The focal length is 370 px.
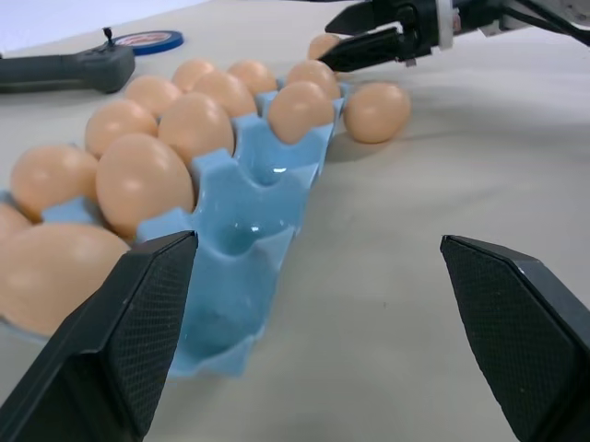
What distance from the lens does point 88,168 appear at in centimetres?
16.3

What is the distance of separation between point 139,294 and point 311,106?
17.8cm

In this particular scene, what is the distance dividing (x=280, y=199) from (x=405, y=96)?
132 mm

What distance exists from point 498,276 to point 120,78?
0.41 meters

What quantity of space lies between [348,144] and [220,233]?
145 millimetres

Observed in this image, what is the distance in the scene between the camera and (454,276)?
3.87 inches

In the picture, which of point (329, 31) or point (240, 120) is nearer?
point (240, 120)

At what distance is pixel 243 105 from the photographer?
22.3cm

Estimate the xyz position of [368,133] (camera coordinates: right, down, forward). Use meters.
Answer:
(0.051, -0.062, 0.252)

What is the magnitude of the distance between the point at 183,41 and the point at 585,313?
0.64m

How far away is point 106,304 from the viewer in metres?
0.06

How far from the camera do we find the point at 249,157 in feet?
0.66

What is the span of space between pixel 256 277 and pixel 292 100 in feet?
0.42

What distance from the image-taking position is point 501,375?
7.5 centimetres

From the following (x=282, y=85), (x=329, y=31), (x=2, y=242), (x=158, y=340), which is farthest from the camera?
(x=329, y=31)

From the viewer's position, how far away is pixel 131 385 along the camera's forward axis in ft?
0.21

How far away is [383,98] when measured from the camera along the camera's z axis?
240 mm

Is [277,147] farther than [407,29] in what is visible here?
No

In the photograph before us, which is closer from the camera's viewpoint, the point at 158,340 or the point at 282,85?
the point at 158,340

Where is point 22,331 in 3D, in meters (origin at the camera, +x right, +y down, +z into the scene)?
(-0.090, 0.036, 0.118)

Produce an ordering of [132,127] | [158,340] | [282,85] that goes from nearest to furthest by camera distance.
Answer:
1. [158,340]
2. [132,127]
3. [282,85]

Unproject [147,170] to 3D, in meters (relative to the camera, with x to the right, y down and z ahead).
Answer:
(-0.061, -0.021, 0.150)

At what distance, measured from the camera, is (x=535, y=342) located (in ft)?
0.21
